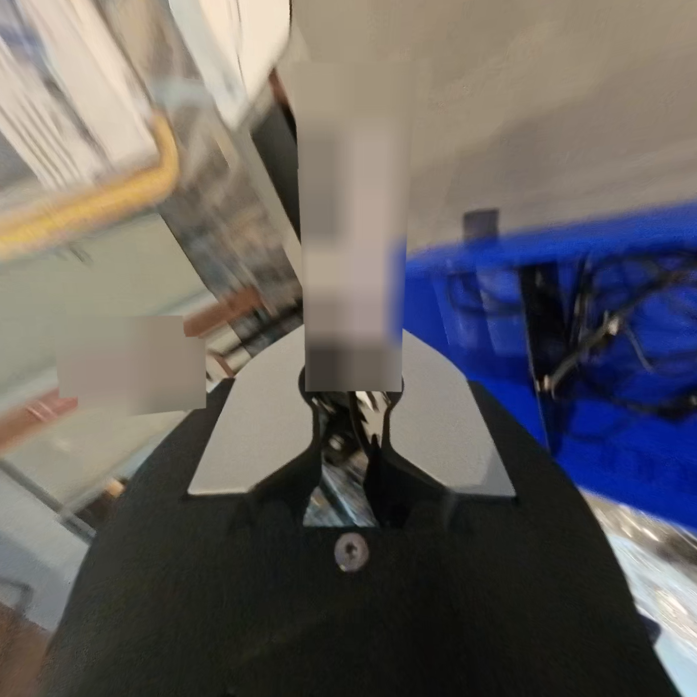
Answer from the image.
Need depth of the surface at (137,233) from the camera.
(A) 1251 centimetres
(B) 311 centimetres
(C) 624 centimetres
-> (B)
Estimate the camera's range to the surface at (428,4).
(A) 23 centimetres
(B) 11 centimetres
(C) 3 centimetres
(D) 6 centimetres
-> (A)
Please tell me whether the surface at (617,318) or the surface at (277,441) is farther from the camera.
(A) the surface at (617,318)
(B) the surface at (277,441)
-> (A)
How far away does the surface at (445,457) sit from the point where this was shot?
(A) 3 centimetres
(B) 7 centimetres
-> (B)
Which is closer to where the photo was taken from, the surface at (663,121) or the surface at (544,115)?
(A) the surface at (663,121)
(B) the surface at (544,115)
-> (A)
